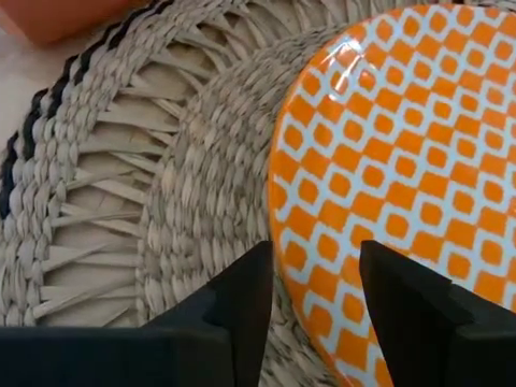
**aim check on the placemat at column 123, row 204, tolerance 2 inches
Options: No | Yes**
No

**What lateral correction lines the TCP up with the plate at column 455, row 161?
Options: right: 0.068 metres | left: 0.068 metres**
right: 0.068 metres

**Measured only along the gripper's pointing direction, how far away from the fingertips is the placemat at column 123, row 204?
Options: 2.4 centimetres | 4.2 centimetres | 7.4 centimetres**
4.2 centimetres

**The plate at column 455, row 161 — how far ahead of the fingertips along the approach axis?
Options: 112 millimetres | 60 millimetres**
60 millimetres

